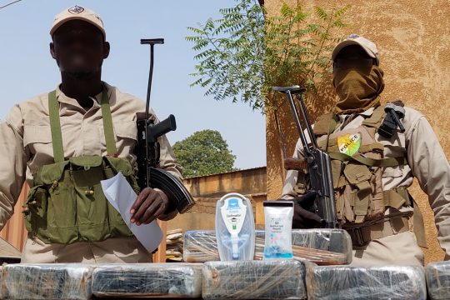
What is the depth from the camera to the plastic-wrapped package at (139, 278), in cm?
162.5
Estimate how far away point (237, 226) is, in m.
1.960
